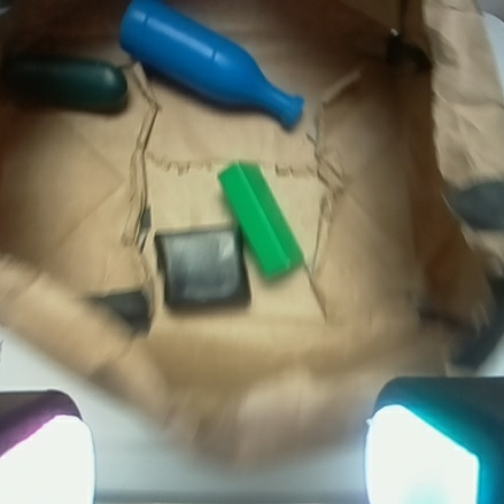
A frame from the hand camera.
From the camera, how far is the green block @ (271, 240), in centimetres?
19.5 centimetres.

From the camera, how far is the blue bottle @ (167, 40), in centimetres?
20.5 centimetres.

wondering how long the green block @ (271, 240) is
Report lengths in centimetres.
6.3 centimetres.

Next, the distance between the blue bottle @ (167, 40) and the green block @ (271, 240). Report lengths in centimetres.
12.6 centimetres.

